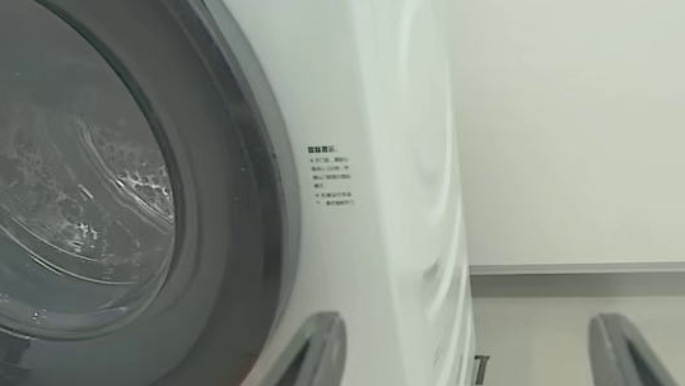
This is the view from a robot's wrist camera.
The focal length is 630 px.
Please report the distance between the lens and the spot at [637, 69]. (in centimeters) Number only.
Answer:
98.0
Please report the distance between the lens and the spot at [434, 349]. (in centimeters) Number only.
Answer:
62.2
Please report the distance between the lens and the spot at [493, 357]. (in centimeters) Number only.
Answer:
103.7
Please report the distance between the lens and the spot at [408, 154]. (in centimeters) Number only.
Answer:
56.6
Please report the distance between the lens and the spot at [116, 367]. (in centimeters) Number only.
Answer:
56.3
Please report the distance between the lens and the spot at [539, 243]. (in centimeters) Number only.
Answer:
111.7
